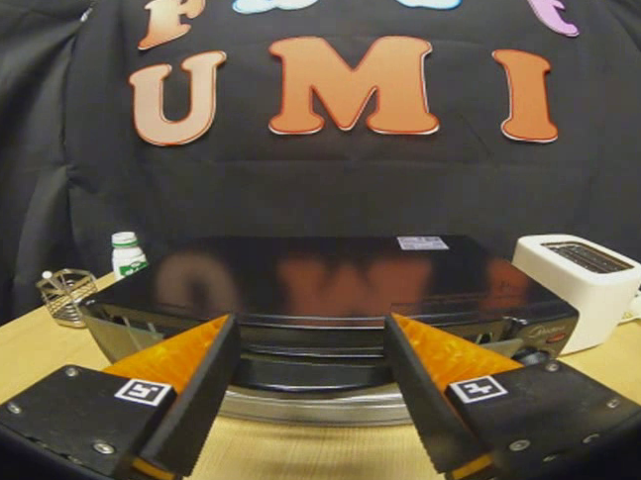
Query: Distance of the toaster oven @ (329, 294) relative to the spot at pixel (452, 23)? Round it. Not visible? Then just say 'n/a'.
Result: They're about 71 cm apart.
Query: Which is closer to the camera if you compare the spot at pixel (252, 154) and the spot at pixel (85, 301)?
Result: The spot at pixel (85, 301) is closest.
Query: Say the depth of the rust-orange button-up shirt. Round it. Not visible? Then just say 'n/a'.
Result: n/a
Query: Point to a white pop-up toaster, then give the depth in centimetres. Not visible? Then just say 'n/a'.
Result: (582, 284), 28 cm
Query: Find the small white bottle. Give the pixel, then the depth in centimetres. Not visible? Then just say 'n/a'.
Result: (127, 252), 38 cm
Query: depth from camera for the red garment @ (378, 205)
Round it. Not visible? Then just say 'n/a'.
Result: n/a
